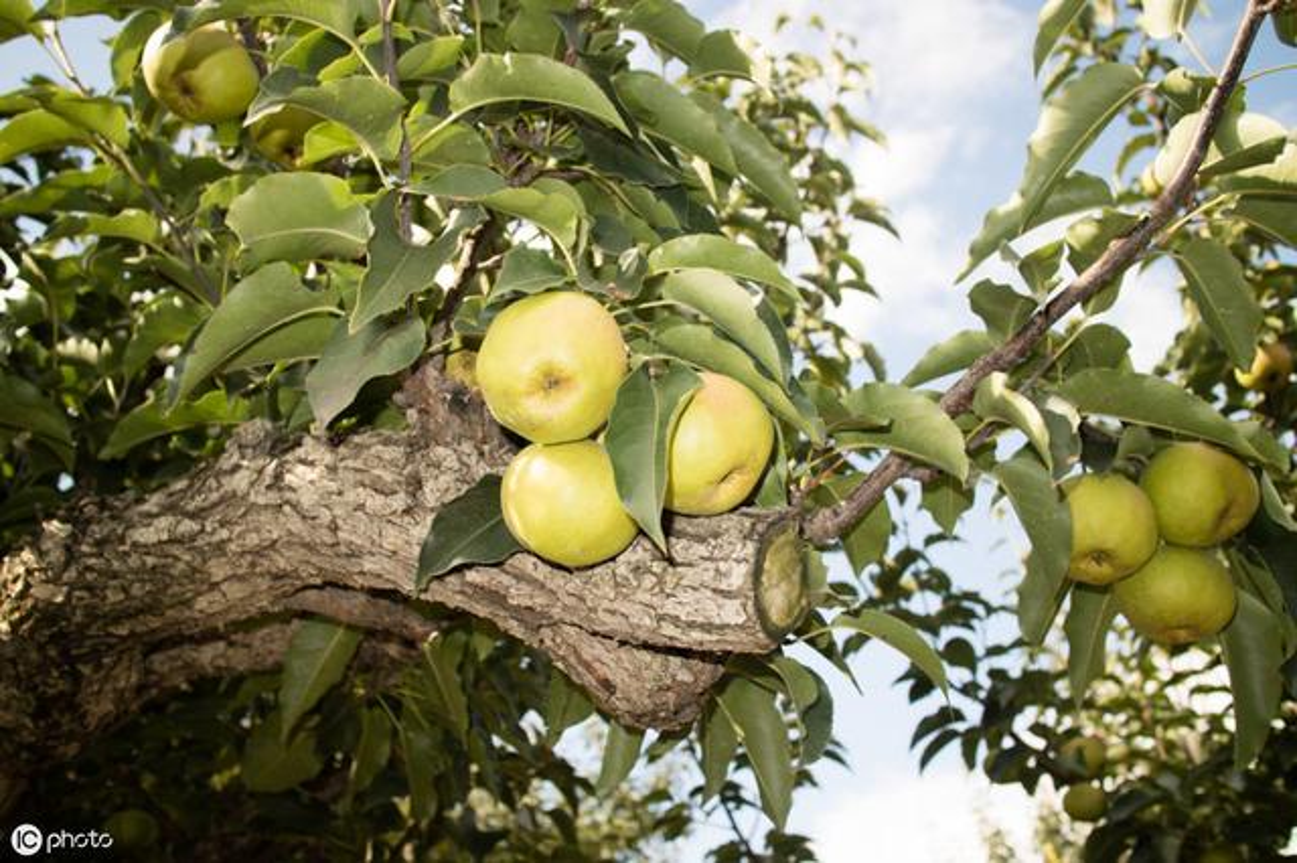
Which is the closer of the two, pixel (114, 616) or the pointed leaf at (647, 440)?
pointed leaf at (647, 440)
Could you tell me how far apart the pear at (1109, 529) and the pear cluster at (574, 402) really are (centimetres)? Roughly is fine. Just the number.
37
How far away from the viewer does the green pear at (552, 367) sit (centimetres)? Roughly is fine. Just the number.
77
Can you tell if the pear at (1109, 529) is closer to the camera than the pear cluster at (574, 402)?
No
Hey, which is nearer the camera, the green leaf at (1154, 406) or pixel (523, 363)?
pixel (523, 363)
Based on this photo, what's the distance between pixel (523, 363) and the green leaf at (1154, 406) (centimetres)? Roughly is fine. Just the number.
38
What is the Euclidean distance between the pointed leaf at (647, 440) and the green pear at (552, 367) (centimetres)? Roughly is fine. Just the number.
6
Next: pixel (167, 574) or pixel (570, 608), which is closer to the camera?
pixel (570, 608)
